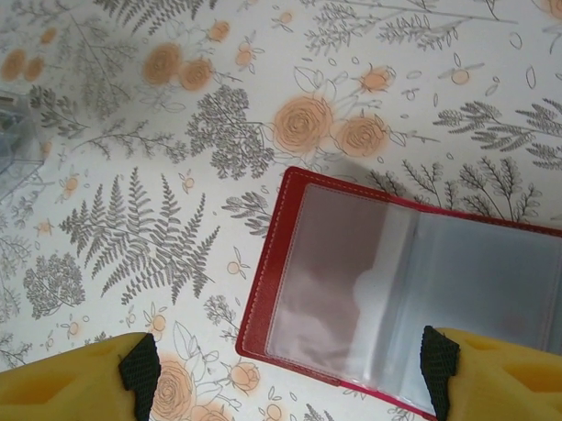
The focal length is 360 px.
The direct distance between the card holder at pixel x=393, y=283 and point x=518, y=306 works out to 6 centimeters.
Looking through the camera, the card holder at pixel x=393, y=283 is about 18 centimeters away.
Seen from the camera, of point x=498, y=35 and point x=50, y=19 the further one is point x=50, y=19.
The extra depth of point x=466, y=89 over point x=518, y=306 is 4 centimeters.
